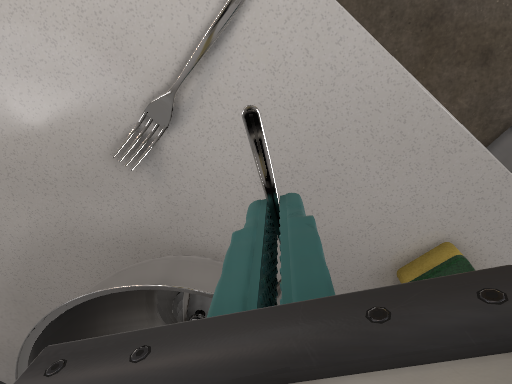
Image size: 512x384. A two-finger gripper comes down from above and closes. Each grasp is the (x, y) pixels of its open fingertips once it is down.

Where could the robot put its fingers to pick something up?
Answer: [[116, 131], [157, 162]]

